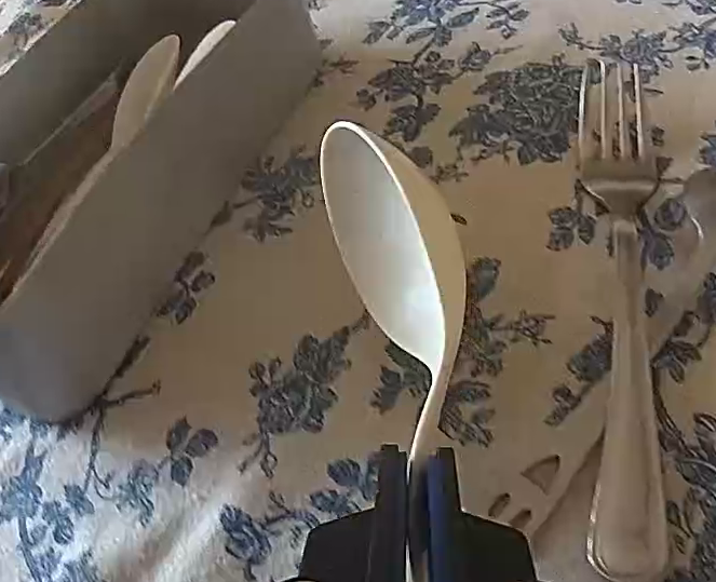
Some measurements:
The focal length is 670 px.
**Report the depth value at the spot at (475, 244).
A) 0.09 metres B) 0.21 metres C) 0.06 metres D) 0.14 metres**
B

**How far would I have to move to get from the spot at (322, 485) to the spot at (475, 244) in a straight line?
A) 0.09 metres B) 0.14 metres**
A

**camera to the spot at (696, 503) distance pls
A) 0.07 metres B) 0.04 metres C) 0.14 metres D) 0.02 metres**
C

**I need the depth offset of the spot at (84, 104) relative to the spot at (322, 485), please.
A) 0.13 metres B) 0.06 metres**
A

